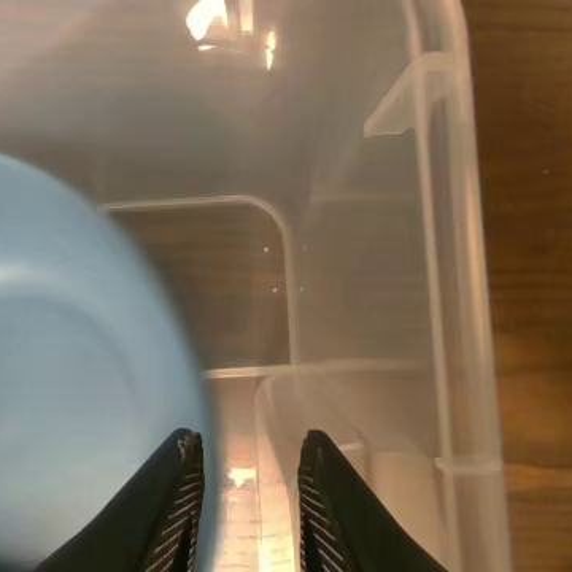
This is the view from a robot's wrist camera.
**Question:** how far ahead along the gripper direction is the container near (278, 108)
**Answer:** Roughly 14.9 cm

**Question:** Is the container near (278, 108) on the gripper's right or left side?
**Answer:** Right

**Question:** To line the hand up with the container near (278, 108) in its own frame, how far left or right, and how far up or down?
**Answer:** Right 1.3 cm / up 4.9 cm

